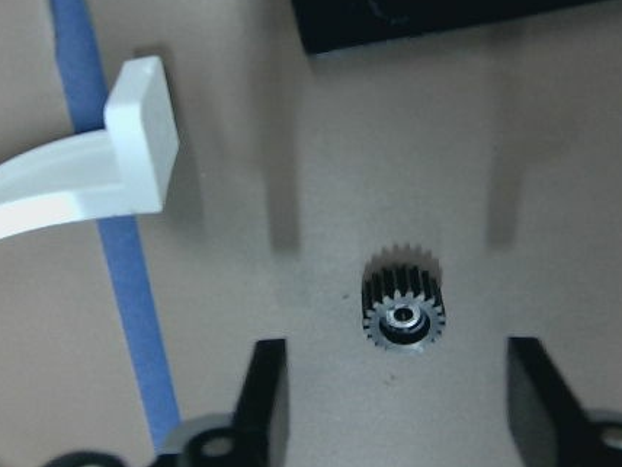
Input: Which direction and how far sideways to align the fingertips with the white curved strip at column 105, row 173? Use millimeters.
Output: Left: 63 mm.
